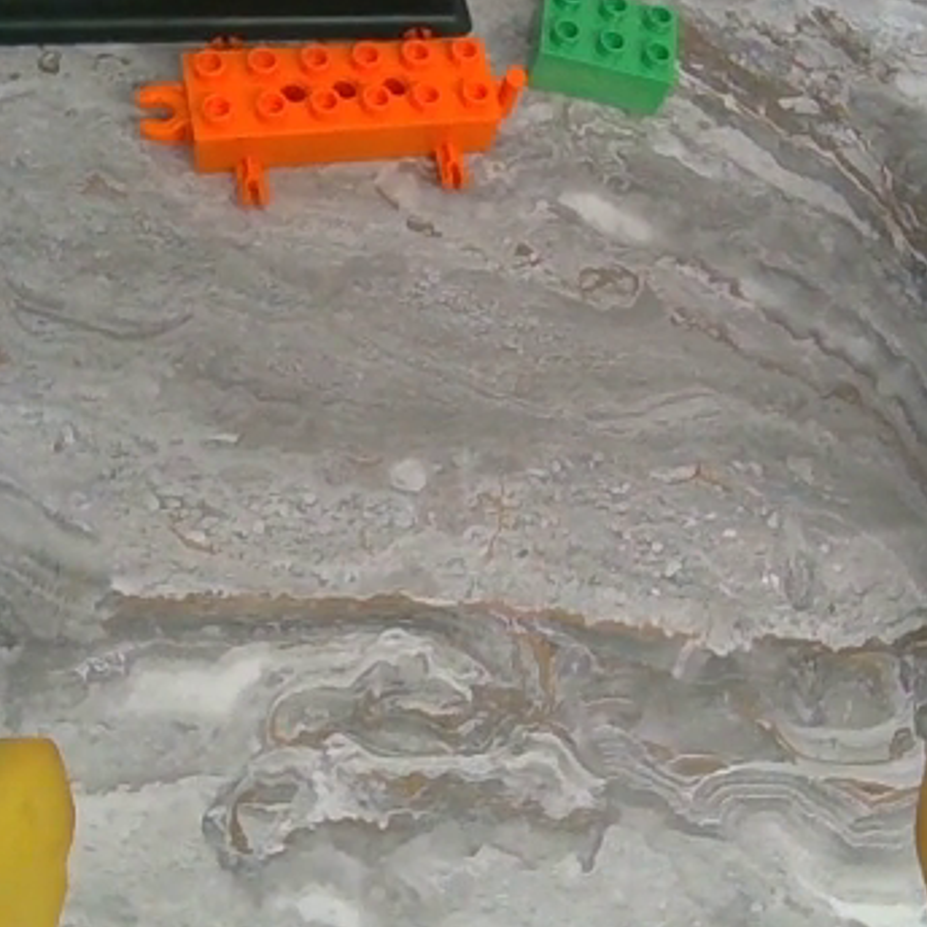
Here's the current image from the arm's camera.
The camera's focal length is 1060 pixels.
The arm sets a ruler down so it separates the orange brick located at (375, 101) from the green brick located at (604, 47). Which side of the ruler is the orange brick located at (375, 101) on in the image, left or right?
left
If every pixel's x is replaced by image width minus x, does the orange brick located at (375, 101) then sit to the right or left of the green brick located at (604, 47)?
right
